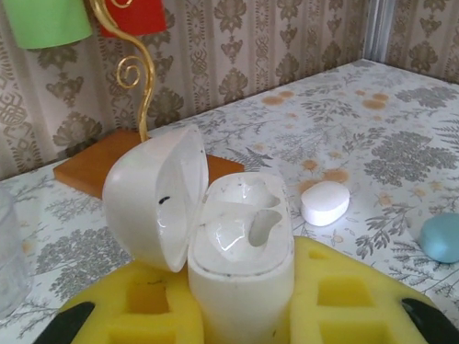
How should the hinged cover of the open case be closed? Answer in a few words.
Gently, without forcing the hinge.
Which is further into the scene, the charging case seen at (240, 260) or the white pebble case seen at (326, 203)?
The white pebble case is further away.
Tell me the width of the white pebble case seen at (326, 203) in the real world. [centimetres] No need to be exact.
Best guess: 5 cm.
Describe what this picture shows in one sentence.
A yellow gripper is at an open, empty white case on a floral-patterned surface, with other small objects nearby and patterned wallpaper behind.
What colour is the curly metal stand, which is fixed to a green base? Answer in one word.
Gold, though its base is brown.
